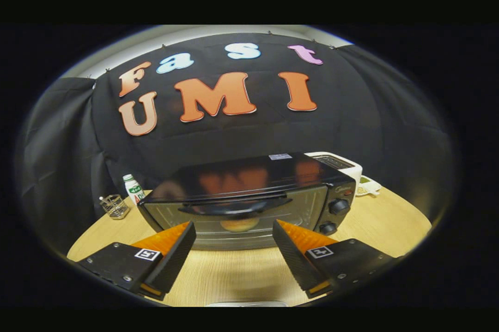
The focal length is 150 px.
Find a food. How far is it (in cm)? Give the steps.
Position in the image: (239, 224)
Edges: (222, 227), (257, 224)
Apparent size = √((257 - 222)² + (227 - 224)²) = 35 px
Physical size ≈ 5.7 cm
Distance = focal length · physical size / apparent size = 150 · 5.7 / 35 = 24.4 cm
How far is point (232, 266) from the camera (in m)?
0.24
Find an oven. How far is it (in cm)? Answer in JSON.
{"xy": [252, 198], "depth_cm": 18.7}
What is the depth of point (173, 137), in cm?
81.9
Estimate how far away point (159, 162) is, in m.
0.89
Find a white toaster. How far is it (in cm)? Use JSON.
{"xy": [340, 163], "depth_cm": 39.3}
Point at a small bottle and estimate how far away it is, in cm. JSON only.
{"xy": [133, 188], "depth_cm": 45.8}
